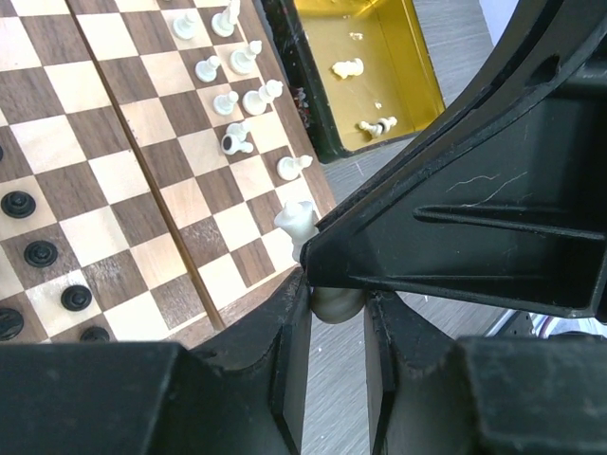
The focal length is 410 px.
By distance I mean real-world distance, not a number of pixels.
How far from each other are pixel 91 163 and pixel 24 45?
0.253ft

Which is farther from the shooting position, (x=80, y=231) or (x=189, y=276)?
(x=189, y=276)

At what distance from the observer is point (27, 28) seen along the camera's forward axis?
0.864ft

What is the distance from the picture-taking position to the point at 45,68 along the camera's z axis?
0.27 metres

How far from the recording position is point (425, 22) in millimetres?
535

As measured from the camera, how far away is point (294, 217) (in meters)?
0.12

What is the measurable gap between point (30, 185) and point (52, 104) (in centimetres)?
5.2

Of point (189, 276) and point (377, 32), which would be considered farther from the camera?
point (377, 32)

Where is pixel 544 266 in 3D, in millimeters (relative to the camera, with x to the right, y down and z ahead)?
(70, 11, 113)

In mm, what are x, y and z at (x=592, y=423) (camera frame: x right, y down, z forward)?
(21, 14, 28)

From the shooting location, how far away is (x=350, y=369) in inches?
15.60

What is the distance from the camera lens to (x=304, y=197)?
1.185 ft

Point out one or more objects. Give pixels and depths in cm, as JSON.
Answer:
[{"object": "shiny gold tray", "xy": [406, 66], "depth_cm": 46.9}]

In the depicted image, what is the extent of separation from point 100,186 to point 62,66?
7.8 centimetres

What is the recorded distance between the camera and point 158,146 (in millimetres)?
297

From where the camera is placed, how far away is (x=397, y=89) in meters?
0.48

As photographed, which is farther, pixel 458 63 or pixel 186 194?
pixel 458 63

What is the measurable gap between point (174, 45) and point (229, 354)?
0.30m
